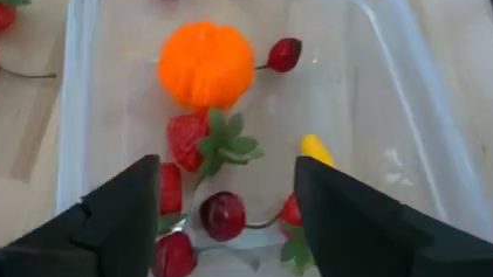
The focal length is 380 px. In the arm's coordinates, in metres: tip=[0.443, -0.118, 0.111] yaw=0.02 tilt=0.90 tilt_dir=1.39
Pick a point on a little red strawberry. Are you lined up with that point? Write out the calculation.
Little red strawberry: at (171, 185)
Where the gripper would land if lowered straight down: (177, 228)
Error right in the picture: about -0.006 m
Error up in the picture: about 0.017 m
Picture right, in the arm's axes = (cos(yaw), sin(yaw)) = (cos(0.02), sin(0.02)) = (1.000, 0.020)
Picture up, in the arm's axes = (-sin(yaw), cos(yaw)) = (-0.020, 1.000)
Move = error right * picture right + error up * picture up = -0.006 * (1.000, 0.020) + 0.017 * (-0.020, 1.000) = (-0.006, 0.017) m
Goal = tip + move = (0.443, -0.118) + (-0.006, 0.017) = (0.437, -0.101) m
Distance to move = sqrt((-0.006)^2 + 0.017^2) = 0.018 m
Lined up (within 0.02 m)? 0.018 < 0.02, so yes
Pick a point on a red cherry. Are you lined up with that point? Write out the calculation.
Red cherry: at (223, 210)
Where the gripper would land if lowered straight down: (177, 228)
Error right in the picture: about 0.021 m
Error up in the picture: about 0.010 m
Picture right, in the arm's axes = (cos(yaw), sin(yaw)) = (cos(0.02), sin(0.02)) = (1.000, 0.020)
Picture up, in the arm's axes = (-sin(yaw), cos(yaw)) = (-0.020, 1.000)
Move = error right * picture right + error up * picture up = 0.021 * (1.000, 0.020) + 0.010 * (-0.020, 1.000) = (0.021, 0.010) m
Goal = tip + move = (0.443, -0.118) + (0.021, 0.010) = (0.464, -0.108) m
Distance to move = sqrt(0.021^2 + 0.010^2) = 0.023 m
Lined up (within 0.02 m)? 0.023 >= 0.02, so no
